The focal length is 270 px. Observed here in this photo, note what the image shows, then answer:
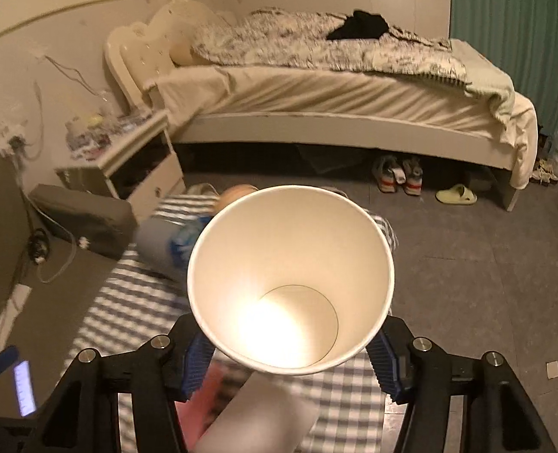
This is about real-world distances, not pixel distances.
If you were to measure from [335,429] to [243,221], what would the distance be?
22.2cm

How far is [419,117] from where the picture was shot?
907 millimetres

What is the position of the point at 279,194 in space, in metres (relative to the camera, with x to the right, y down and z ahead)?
(0.000, -0.013, 0.103)

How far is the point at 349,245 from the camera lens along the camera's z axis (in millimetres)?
102

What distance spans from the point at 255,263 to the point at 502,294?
1093mm

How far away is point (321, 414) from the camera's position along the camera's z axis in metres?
0.205

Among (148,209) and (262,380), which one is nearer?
(262,380)

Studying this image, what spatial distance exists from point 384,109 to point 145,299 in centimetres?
103.6

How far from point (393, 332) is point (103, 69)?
1.532m

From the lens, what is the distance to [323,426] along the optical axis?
0.195 metres

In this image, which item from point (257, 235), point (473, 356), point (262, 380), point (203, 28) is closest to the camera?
point (257, 235)

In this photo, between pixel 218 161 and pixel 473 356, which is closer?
pixel 473 356

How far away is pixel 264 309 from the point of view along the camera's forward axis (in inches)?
5.27

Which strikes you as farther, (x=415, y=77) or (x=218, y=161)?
(x=218, y=161)

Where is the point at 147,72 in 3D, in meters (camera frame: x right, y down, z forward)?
(-0.719, -0.820, 1.124)

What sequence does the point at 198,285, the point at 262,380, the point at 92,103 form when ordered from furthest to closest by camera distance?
1. the point at 92,103
2. the point at 262,380
3. the point at 198,285

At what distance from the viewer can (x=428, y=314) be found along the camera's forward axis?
0.748 m

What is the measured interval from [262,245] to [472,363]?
96 millimetres

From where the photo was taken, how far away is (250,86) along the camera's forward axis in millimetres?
1011

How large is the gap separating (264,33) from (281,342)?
1.689 metres

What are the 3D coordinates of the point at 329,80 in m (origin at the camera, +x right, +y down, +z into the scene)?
(0.195, -0.575, 0.917)

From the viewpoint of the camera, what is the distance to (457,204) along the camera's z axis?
110.3 centimetres

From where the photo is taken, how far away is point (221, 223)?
96mm
